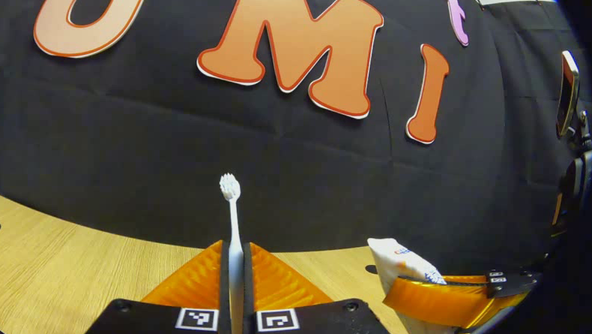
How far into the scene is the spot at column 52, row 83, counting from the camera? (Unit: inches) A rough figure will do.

10 in

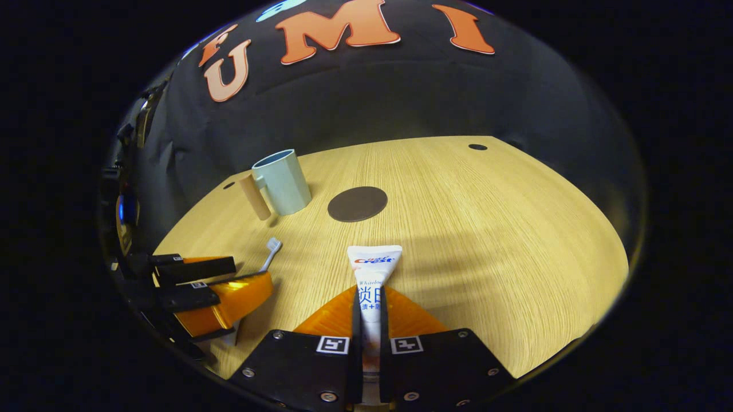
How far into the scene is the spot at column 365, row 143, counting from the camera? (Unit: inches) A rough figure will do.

22 in

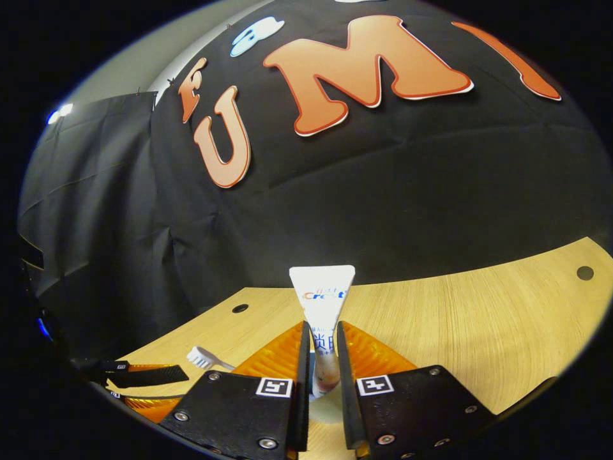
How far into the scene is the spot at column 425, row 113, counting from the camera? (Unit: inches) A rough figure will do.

9 in

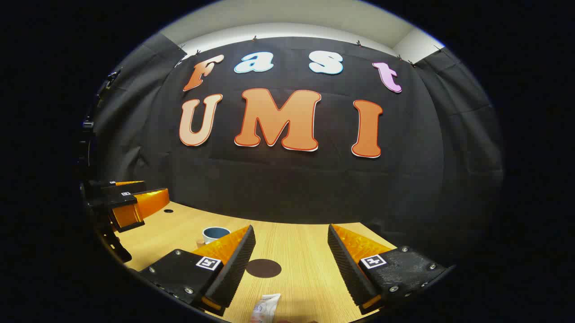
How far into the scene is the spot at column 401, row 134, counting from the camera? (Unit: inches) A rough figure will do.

21 in

